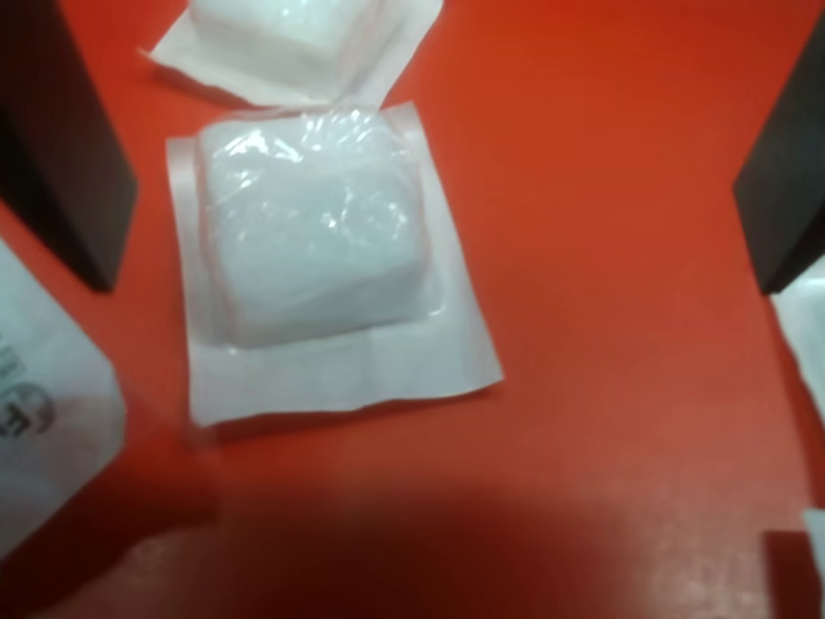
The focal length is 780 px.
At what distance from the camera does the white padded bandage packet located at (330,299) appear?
About 177 mm
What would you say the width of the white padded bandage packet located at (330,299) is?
About 69 mm
